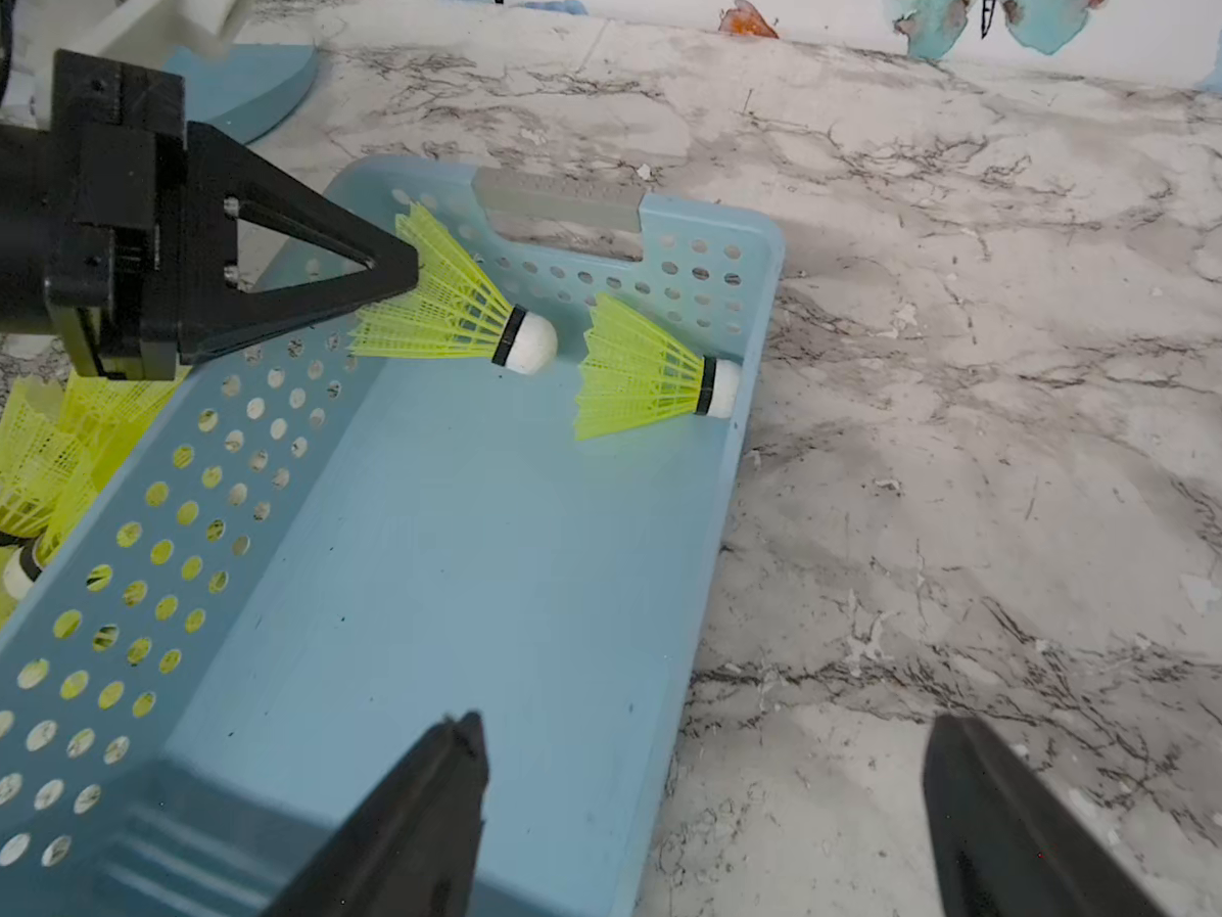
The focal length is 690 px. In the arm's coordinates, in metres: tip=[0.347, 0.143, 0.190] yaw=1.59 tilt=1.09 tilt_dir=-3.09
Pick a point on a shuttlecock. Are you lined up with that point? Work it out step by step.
Shuttlecock: pixel (644, 379)
Spot straight below the gripper: (716, 848)
Offset right in the image ≈ -0.028 m
Offset up in the image ≈ 0.160 m
Image right, in the arm's axes = (cos(yaw), sin(yaw)) = (cos(1.59), sin(1.59)) = (-0.019, 1.000)
Image up, in the arm's axes = (-sin(yaw), cos(yaw)) = (-1.000, -0.019)
Move = offset right · image right + offset up · image up = -0.028 · (-0.019, 1.000) + 0.160 · (-1.000, -0.019) = (-0.159, -0.031) m
Target = tip + move = (0.347, 0.143) + (-0.159, -0.031) = (0.188, 0.112) m
Distance to move = √((-0.159)² + (-0.031)²) = 0.162 m
Lined up (within 0.02 m)? 0.162 ≥ 0.02, so no
